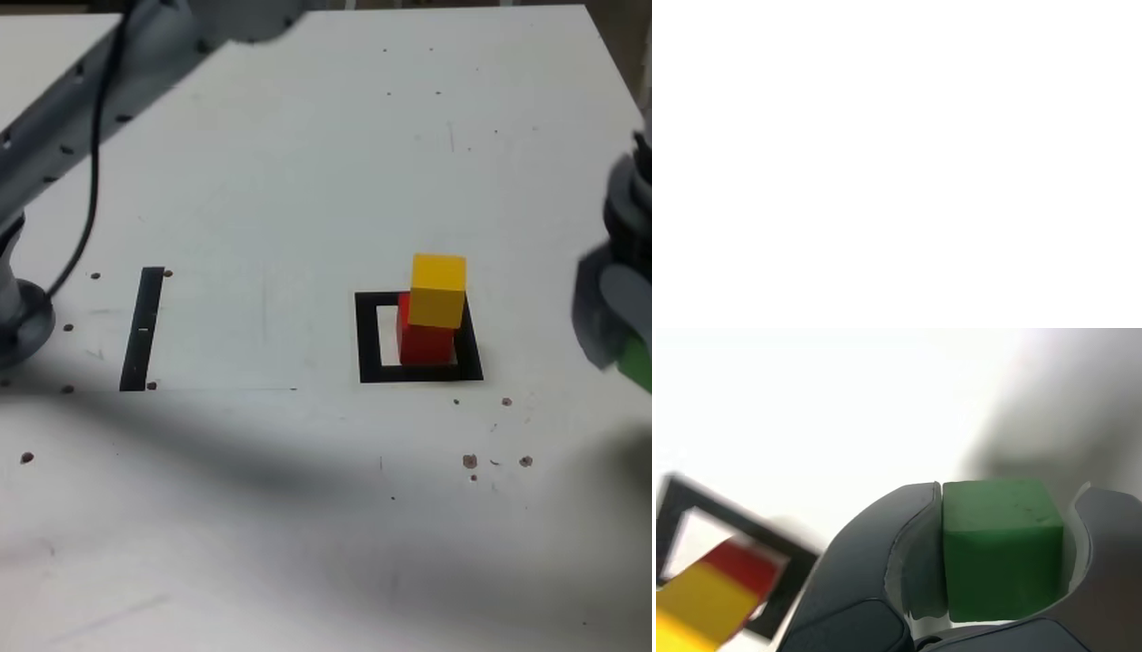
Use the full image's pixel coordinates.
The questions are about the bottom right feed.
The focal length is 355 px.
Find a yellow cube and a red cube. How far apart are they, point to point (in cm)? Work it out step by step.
Yellow cube: at (693, 614), depth ≈ 17.7 cm
Red cube: at (744, 567), depth ≈ 22.8 cm
Gap across the image ≈ 1.7 cm
Depth gap = 22.8 − 17.7 = 5.1 cm
Distance = √(gap across the image² + depth gap²) = √(1.7² + 5.1²) = 5.4 cm
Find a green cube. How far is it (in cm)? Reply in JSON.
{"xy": [1001, 548], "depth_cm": 10.7}
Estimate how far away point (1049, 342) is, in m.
0.182
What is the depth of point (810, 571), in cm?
24.6
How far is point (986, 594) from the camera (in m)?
0.115
